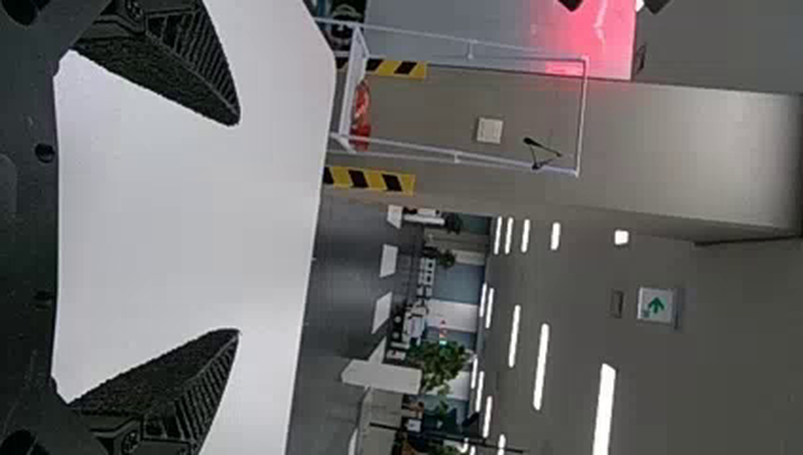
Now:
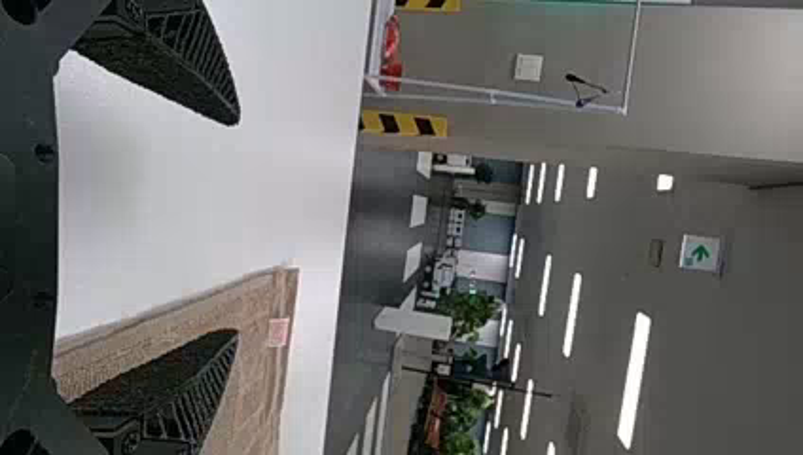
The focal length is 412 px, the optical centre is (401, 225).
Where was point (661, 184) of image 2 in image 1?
[618, 238]
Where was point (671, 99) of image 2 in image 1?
[619, 163]
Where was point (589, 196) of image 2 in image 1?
[554, 247]
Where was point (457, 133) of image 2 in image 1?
[423, 190]
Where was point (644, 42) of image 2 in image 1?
[593, 112]
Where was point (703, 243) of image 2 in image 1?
[658, 296]
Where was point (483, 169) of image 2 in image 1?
[453, 219]
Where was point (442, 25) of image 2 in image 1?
[411, 91]
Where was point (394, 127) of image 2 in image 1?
[363, 183]
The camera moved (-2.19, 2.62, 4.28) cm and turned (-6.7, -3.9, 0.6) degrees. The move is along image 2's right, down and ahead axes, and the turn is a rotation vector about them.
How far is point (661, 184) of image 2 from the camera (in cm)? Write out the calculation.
Same point in image 1: (618, 238)
Lens distortion: small
With the camera's turn undone = (618, 238) rotated by (6.7, 3.9, -0.6) degrees = (656, 187)
Shift in x = 656 - 661 = -5 px, too small to triangulate
Depth ≈ 377.9 cm
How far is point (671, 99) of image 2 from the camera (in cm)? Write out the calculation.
Same point in image 1: (619, 163)
Lens distortion: small
With the camera's turn undone = (619, 163) rotated by (6.7, 3.9, -0.6) degrees = (662, 106)
Shift in x = 662 - 671 = -9 px, too small to triangulate
Depth ≈ 190.3 cm
